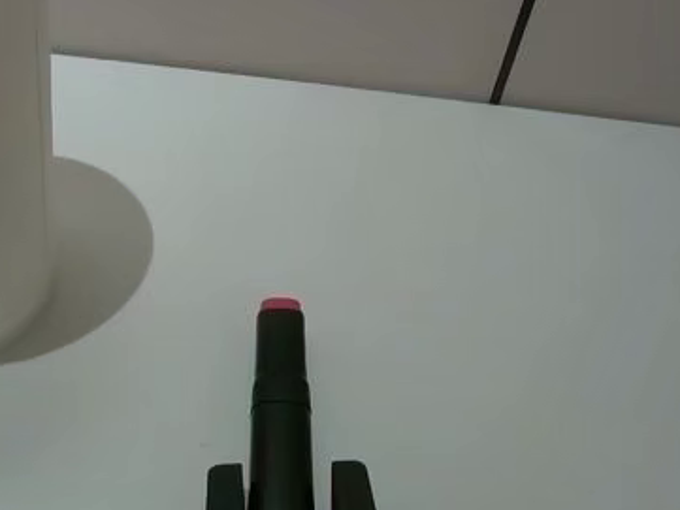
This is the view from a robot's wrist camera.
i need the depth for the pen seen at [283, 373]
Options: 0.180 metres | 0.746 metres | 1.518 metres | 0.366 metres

0.180 metres

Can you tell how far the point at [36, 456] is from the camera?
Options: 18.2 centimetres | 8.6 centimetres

18.2 centimetres

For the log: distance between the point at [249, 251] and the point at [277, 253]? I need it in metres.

0.009 metres.

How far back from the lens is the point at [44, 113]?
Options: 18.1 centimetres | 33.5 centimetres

18.1 centimetres

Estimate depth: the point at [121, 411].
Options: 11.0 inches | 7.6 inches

7.6 inches

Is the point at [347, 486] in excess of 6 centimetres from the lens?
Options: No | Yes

Yes

